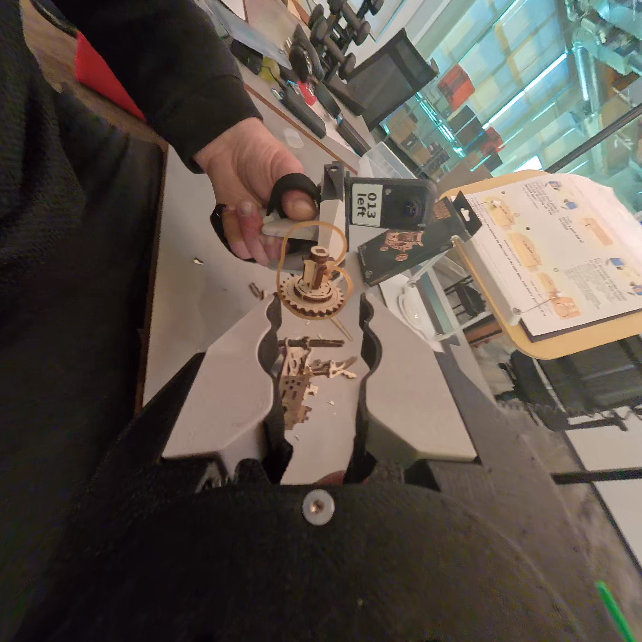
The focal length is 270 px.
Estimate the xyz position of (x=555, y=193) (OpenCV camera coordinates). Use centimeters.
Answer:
(42.5, -23.1, 48.9)

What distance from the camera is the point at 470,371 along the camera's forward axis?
2.141 ft

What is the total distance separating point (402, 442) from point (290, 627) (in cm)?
3.9

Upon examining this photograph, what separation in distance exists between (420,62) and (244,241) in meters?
1.77

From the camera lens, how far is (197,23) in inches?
8.00

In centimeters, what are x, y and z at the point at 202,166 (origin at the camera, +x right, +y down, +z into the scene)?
(-10.6, -13.9, 24.2)

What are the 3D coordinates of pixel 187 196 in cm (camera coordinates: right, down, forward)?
(-15.9, -14.9, 32.0)

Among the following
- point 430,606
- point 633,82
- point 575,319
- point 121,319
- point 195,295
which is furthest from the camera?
point 633,82

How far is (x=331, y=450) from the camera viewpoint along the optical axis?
287 mm

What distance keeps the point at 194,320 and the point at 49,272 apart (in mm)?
104

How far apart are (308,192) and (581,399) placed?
2.38m

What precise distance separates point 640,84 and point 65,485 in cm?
579.4

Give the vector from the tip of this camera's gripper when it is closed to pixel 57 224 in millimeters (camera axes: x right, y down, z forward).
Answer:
(-179, -50, 30)

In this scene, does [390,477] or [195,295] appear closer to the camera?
[390,477]

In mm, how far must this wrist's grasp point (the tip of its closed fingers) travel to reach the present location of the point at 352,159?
829

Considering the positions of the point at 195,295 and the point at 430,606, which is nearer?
the point at 430,606

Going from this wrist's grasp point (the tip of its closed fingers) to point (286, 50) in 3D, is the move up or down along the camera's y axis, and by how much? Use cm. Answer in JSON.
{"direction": "up", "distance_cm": 74.0}

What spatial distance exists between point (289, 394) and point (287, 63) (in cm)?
84.3

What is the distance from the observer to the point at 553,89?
4302 millimetres

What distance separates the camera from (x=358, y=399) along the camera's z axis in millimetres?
350

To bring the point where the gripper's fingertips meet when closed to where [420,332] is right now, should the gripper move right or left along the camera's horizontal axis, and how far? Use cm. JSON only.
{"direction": "right", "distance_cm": 20.5}

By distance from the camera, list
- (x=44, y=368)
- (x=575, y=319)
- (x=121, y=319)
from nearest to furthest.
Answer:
1. (x=44, y=368)
2. (x=121, y=319)
3. (x=575, y=319)

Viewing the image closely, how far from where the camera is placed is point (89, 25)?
0.20 metres

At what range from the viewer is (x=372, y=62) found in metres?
1.53

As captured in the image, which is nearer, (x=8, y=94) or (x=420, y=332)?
(x=8, y=94)

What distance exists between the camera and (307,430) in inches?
10.96

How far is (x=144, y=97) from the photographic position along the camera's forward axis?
0.22 metres
